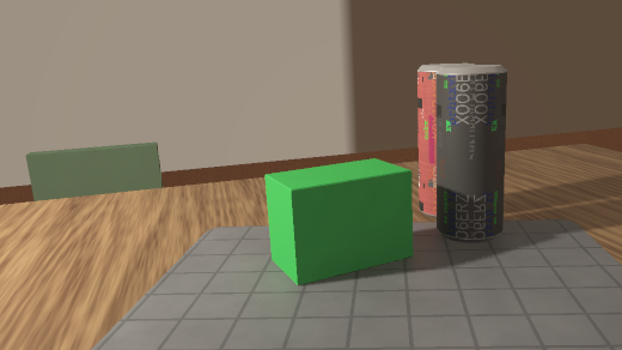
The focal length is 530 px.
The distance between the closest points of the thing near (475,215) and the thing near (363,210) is 4.0 cm.
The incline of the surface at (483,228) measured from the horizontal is 90°.
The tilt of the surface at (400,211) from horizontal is 90°.
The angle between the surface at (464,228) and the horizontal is 90°.
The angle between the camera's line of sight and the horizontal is 13°.
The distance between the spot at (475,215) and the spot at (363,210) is 9.6 cm.
